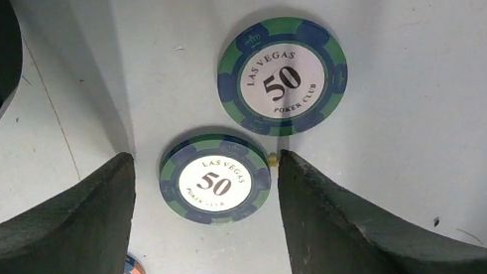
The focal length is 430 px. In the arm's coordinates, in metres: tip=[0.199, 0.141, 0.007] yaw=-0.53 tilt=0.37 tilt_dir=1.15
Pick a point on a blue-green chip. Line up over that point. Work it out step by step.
Blue-green chip: at (213, 168)
Going straight down, the gripper lands at: (205, 161)
Gap right in the picture ≈ 0.003 m
Gap up in the picture ≈ -0.003 m
Picture right, in the arm's axes = (cos(yaw), sin(yaw)) = (cos(-0.53), sin(-0.53)) = (0.863, -0.506)
Picture up, in the arm's axes = (-sin(yaw), cos(yaw)) = (0.506, 0.863)
Move = gap right * picture right + gap up * picture up = 0.003 * (0.863, -0.506) + (-0.003) * (0.506, 0.863) = (0.001, -0.004) m
Goal = tip + move = (0.199, 0.141) + (0.001, -0.004) = (0.200, 0.137) m
Distance to move = sqrt(0.001^2 + (-0.004)^2) = 0.004 m
Lined up already (within 0.02 m)? 0.004 < 0.02, so yes
